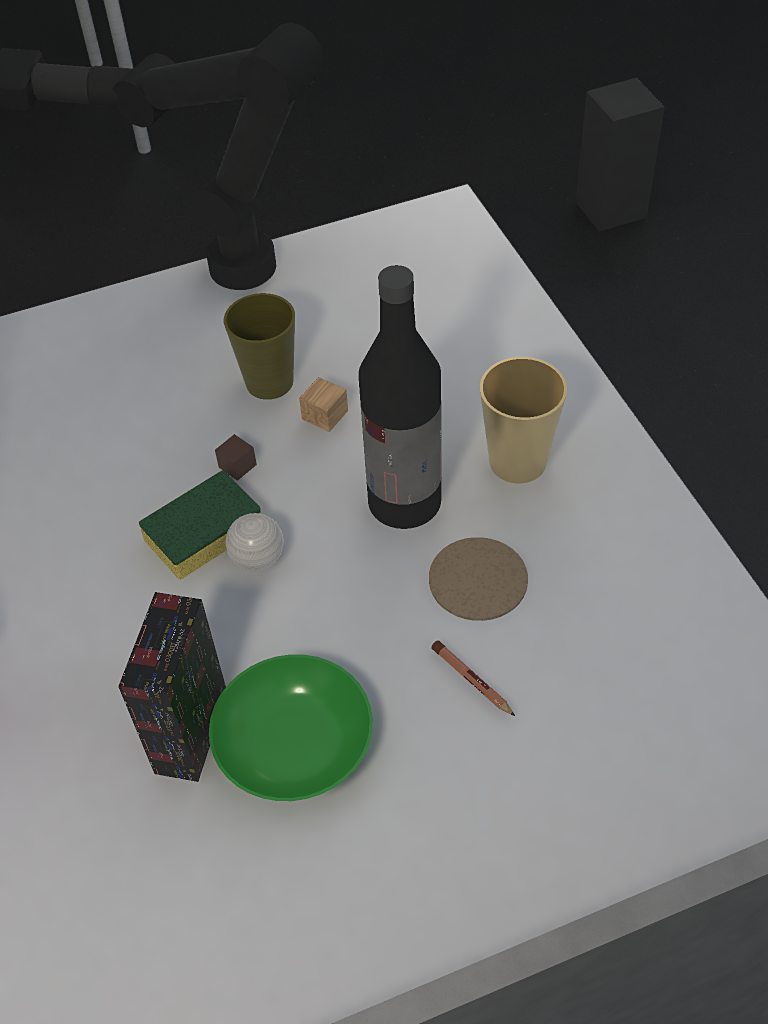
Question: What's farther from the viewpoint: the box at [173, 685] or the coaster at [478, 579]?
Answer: the coaster

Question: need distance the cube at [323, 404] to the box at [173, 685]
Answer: about 43.2 centimetres

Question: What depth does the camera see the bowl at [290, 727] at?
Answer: about 110.7 centimetres

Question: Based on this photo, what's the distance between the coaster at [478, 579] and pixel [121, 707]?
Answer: about 36.0 centimetres

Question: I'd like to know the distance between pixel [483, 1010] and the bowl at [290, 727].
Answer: about 38.9 centimetres

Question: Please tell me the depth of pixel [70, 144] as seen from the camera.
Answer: about 272.0 centimetres

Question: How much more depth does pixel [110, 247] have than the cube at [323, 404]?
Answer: about 119.0 centimetres

